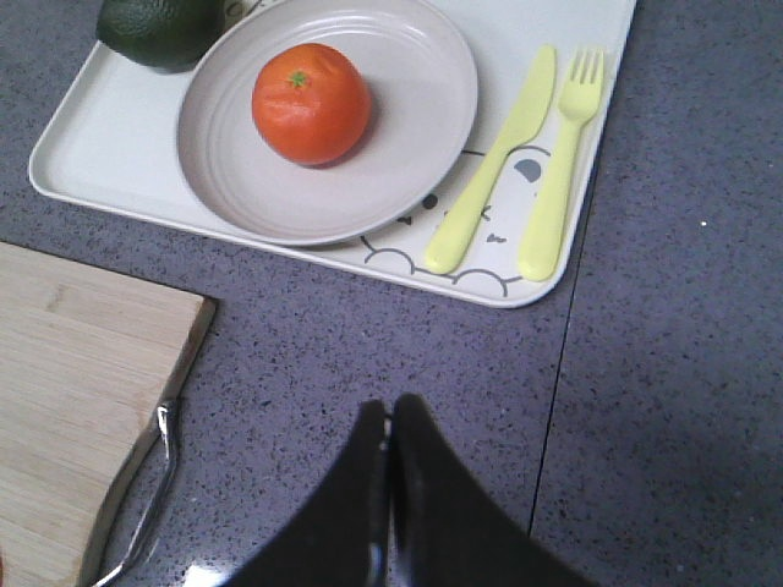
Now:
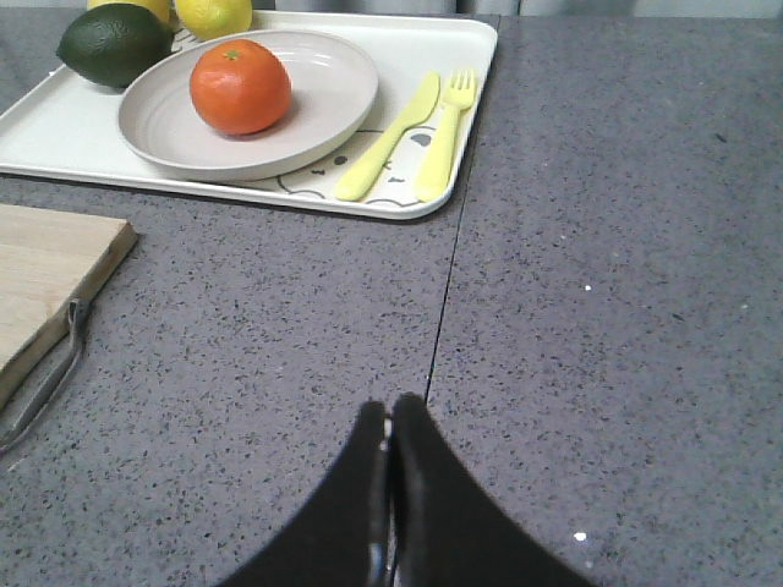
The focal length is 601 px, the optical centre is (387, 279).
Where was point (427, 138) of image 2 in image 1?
[536, 169]
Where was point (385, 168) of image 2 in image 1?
[484, 217]
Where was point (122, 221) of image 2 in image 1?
[199, 299]
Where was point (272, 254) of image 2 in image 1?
[357, 341]
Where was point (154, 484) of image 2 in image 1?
out of view
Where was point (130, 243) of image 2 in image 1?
[209, 318]
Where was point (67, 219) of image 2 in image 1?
[144, 289]
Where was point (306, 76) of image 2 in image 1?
[387, 45]
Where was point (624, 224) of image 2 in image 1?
[776, 328]
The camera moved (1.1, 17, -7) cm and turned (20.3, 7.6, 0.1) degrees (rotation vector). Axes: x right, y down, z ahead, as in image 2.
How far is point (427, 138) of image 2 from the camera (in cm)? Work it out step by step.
In image 1: (536, 169)
Lens distortion: small
Without the rotation = (536, 169) rotated by (-20.3, -7.6, -0.1) degrees = (453, 384)
Parallax in y = 384 − 138 = 246 px
Pixels from centre = 384 − 279 = 105 px
Depth = (focal length × move down − pixels from centre × move ahead) / parallax = (601 × 17 − 105 × (-7)) / 246 = (10217 − (-735)) / 246 = 10952 / 246 = 44.5 cm
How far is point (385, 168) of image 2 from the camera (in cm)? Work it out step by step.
In image 1: (484, 217)
Lens distortion: small
Without the rotation = (484, 217) rotated by (-20.3, -7.6, -0.1) degrees = (404, 433)
Parallax in y = 433 − 168 = 265 px
Pixels from centre = 433 − 279 = 154 px
Depth = (focal length × move down − pixels from centre × move ahead) / parallax = (601 × 17 − 154 × (-7)) / 265 = (10217 − (-1078)) / 265 = 11295 / 265 = 42.6 cm
